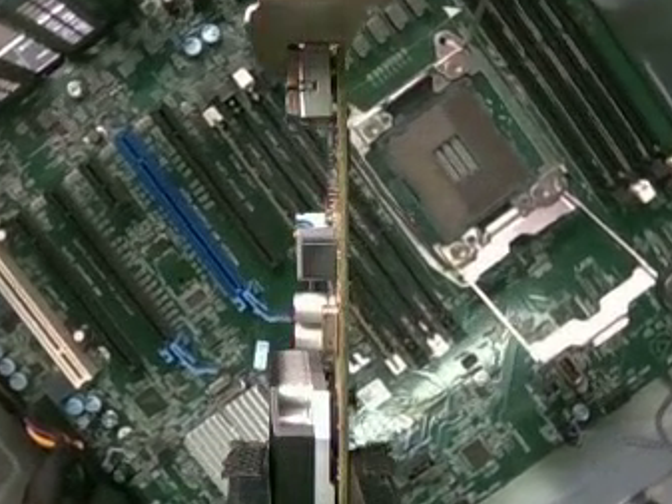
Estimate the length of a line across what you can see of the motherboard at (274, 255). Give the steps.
True span ~ 30.8 cm
Opposite edges: (68, 423), (587, 2)
Span in pixels = sqrt((587 - 68)**2 + (423 - 2)**2) = 668 px
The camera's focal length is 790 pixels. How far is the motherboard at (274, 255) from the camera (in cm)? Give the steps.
Depth = focal length * true span / span in pixels = 790 * 30.8 / 668 = 36.4 cm
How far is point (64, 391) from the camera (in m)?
0.368
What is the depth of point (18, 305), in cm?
35.4
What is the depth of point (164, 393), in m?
0.371
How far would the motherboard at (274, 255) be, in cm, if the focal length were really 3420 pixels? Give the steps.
Depth = focal length * true span / span in pixels = 3420 * 30.8 / 668 = 157.7 cm
